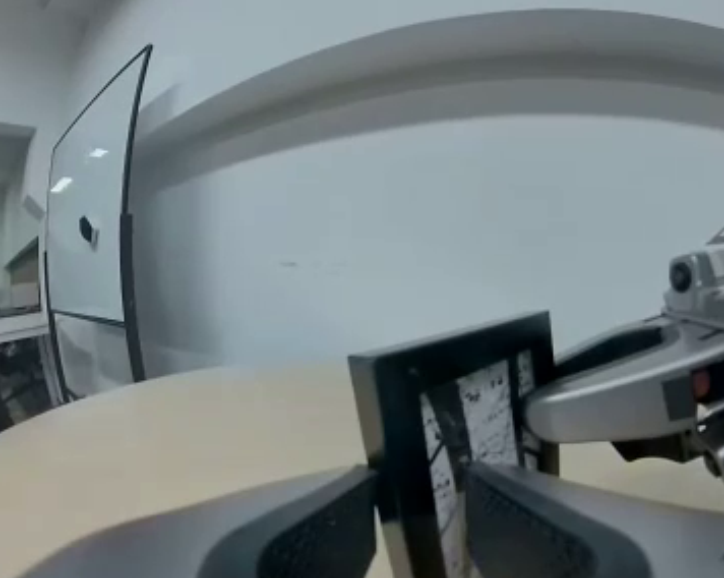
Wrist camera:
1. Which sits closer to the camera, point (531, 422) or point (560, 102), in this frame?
That's point (531, 422).
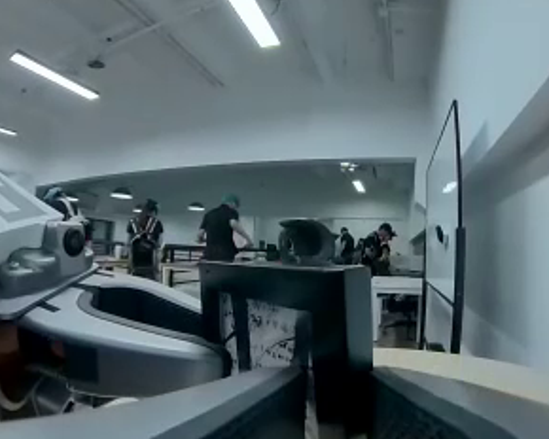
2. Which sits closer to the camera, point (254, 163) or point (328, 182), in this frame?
That's point (254, 163).
